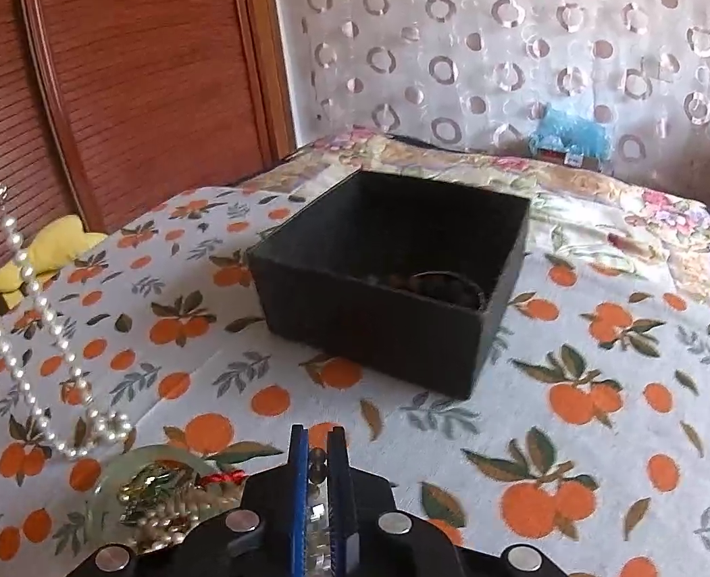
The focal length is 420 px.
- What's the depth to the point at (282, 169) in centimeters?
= 122.7
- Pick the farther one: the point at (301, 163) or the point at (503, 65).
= point at (503, 65)
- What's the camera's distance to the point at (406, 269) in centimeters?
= 29.0
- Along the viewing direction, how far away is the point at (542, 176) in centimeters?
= 117.2
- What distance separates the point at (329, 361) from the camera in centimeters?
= 22.5
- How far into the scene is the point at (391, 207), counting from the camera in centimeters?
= 29.5
